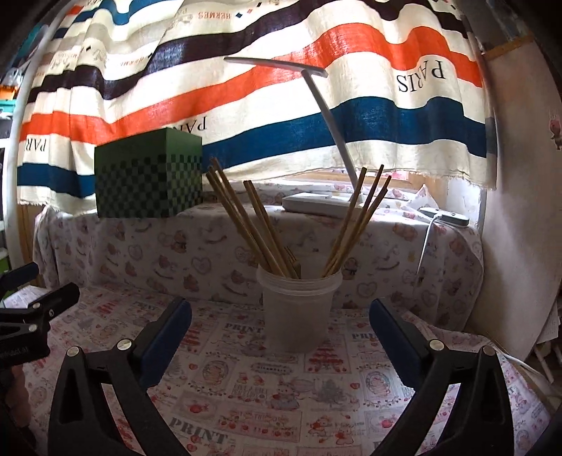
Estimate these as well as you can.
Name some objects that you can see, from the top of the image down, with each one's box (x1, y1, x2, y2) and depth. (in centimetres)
1. white desk lamp: [224, 57, 358, 218]; 28.7 cm
2. green checkered box: [94, 128, 202, 218]; 26.3 cm
3. wooden chopstick: [322, 167, 367, 275]; 26.0 cm
4. wooden chopstick: [324, 176, 391, 276]; 23.7 cm
5. wooden chopstick: [243, 181, 298, 279]; 27.5 cm
6. white power strip: [418, 207, 470, 227]; 27.5 cm
7. translucent plastic bucket: [256, 260, 342, 353]; 21.4 cm

